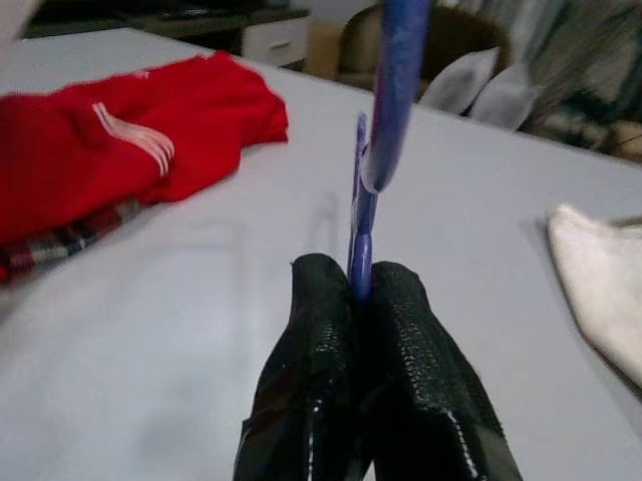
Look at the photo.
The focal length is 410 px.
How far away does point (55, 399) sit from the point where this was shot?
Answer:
7.4 in
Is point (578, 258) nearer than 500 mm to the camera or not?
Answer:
yes
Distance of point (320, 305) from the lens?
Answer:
2.9 in
